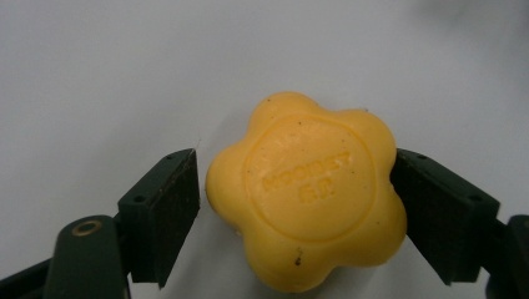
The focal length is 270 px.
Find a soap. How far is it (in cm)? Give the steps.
Pixel: (300, 189)
Edge pixels: (221, 217), (396, 154)
Size in the image = √((396 − 221)² + (217 − 154)²) = 186 px
Actual size ≈ 5.9 cm
Depth = focal length × actual size ÷ size in the image = 270 × 5.9 ÷ 186 = 8.6 cm
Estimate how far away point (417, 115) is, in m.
0.122
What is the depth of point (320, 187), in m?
0.079
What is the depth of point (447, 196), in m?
0.068
